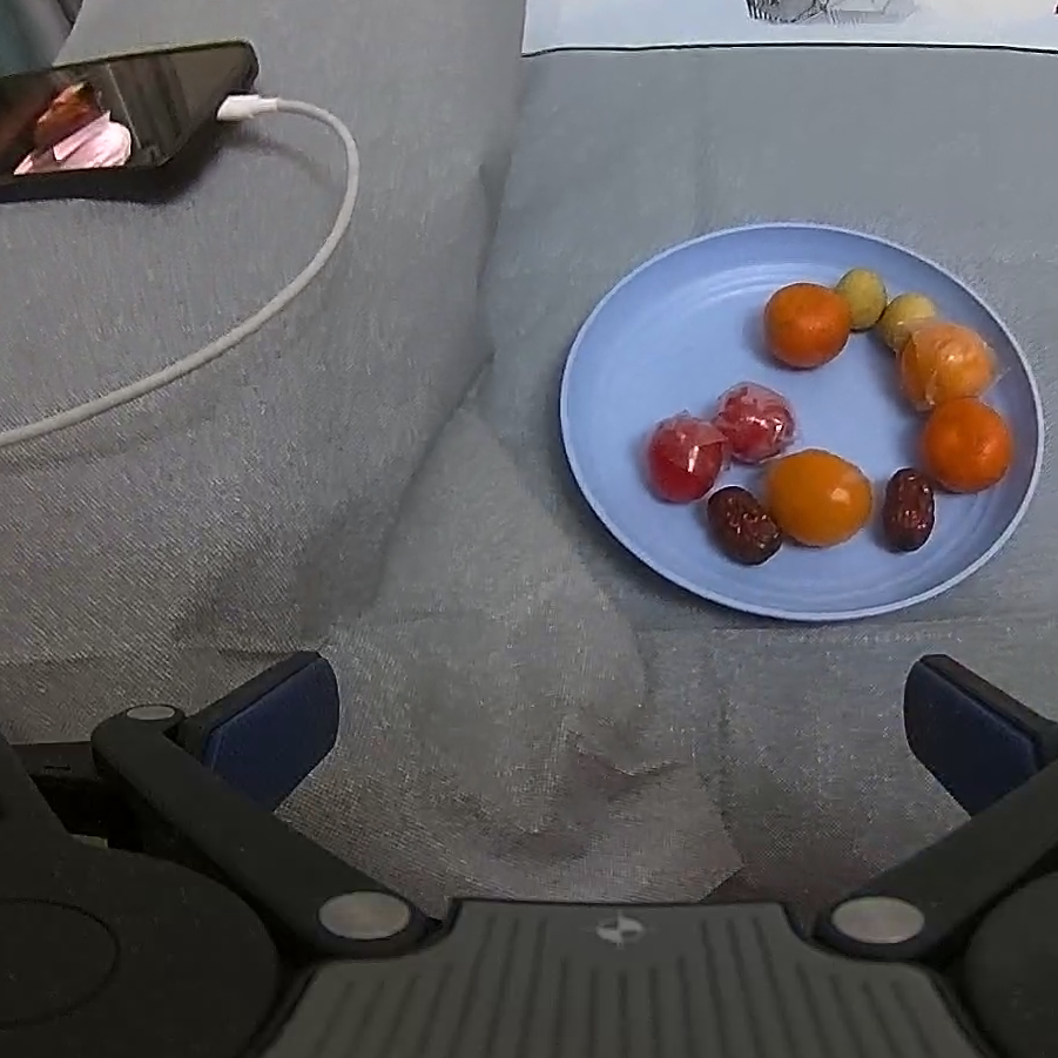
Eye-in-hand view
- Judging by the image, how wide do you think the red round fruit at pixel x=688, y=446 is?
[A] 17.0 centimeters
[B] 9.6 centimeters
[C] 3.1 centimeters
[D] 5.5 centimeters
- C
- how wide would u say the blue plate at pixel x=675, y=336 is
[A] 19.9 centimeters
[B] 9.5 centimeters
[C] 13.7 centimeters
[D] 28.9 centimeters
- A
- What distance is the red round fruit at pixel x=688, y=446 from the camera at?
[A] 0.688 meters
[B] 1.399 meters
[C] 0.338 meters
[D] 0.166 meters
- C
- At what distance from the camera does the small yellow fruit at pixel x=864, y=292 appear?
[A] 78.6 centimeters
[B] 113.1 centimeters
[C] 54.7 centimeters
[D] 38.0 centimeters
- D
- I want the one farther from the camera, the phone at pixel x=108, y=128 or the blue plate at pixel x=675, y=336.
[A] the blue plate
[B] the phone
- A
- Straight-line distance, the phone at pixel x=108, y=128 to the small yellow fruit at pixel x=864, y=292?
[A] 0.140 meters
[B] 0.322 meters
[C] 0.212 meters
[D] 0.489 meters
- B
